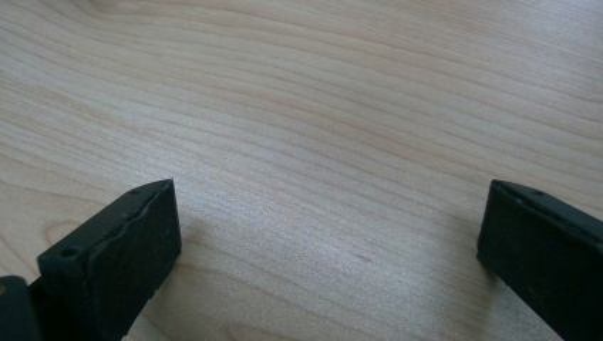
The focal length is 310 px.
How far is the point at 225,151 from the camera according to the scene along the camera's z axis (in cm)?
11.0

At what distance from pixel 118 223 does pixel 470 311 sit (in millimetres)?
91

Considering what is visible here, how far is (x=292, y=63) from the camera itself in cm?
12.9

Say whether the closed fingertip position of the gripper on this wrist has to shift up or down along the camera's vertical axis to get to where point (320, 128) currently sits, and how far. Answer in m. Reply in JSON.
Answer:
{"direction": "up", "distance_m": 0.022}

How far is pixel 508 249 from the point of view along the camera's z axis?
2.84 inches

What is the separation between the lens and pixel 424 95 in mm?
120

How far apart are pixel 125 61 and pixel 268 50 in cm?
6.0

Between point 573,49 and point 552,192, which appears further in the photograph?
point 573,49

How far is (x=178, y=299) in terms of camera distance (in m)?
0.09

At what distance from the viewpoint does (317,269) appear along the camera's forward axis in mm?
91

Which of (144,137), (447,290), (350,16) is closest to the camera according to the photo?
(447,290)

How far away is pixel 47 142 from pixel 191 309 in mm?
83

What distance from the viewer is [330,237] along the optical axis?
0.10 metres

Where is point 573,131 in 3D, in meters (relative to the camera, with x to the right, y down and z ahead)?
(0.099, -0.014, 0.112)

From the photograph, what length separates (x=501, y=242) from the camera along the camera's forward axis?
0.243 ft

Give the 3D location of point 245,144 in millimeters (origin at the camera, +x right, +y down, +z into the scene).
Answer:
(-20, -9, 111)

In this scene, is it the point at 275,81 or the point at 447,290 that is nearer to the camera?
the point at 447,290

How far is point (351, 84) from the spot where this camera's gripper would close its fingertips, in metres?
0.04

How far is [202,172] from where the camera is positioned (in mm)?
106

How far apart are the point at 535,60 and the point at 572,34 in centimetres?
2.5

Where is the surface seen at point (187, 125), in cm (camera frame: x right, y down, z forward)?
(-4.2, -1.7, 11.5)

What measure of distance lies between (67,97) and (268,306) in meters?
0.11

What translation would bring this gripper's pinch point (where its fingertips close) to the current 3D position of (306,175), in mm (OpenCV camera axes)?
(-7, -5, -7)

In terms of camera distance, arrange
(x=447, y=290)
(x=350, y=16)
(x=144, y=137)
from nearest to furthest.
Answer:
(x=447, y=290) < (x=144, y=137) < (x=350, y=16)

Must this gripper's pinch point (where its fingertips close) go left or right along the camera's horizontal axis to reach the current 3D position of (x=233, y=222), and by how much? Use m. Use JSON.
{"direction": "left", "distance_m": 0.030}

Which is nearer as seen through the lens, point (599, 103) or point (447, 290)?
point (447, 290)

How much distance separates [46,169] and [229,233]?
0.231ft
